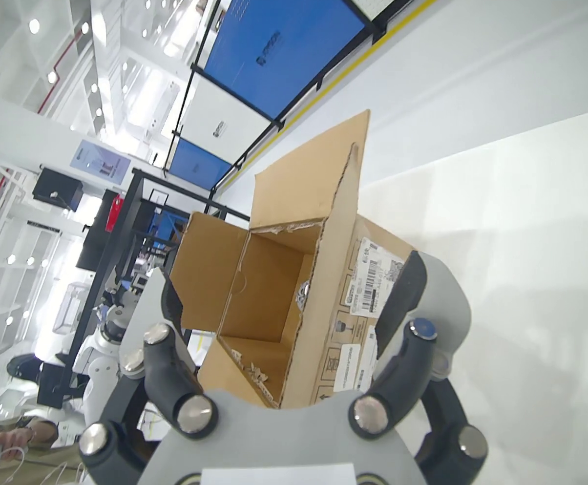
What depth does the camera see point x=458, y=51 at? (Unit: metres) Answer: It's 1.152 m away.
What depth does the camera see point x=343, y=63 at? (Unit: metres) Answer: It's 2.133 m away.
What depth does the camera see point x=262, y=404 at? (Unit: metres) Answer: It's 0.275 m away.
What depth does the camera see point x=501, y=256 at? (Unit: metres) Answer: It's 0.259 m away.
What depth does the camera see point x=270, y=277 at? (Unit: metres) Answer: It's 0.522 m away.
What depth does the camera see point x=441, y=385 at? (Unit: metres) Answer: It's 0.074 m away.
At what distance from the camera does point x=461, y=381 appear? (Unit: metres) Answer: That's 0.256 m.
